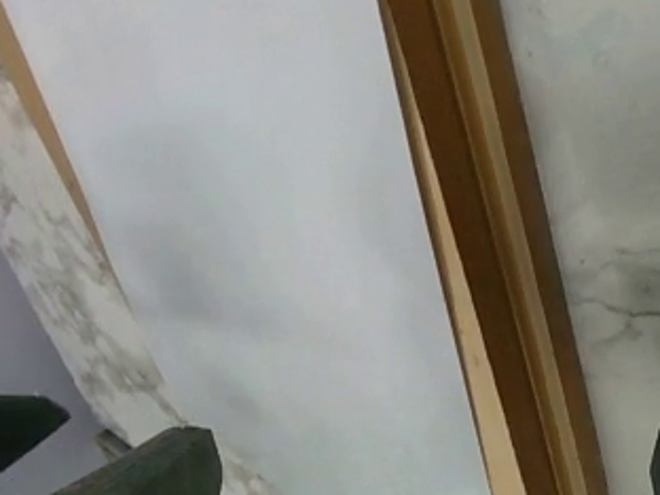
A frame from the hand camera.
> Estimate depth: the spot at (32, 457). Use a full sentence.
The spot at (32, 457) lies at roughly 85.5 centimetres from the camera.
> Give me the range from the camera to the spot at (43, 37). Use a full sentence.
The spot at (43, 37) sits 37.8 centimetres from the camera.
> So how much further back is the spot at (60, 269) than the spot at (434, 460), then? Use a full sentence.
The front-to-back separation from the spot at (434, 460) back to the spot at (60, 269) is 35.3 centimetres.
> dist the spot at (43, 37) to the spot at (635, 98)? Use a full sentence.
The segment joining the spot at (43, 37) and the spot at (635, 98) has a length of 30.3 centimetres.
> Is distance camera to the spot at (314, 9) smaller than 30 centimetres?
Yes.
> What's the camera depth reading for the spot at (635, 98)? Use a full sentence.
In camera coordinates, the spot at (635, 98) has a depth of 13.2 centimetres.
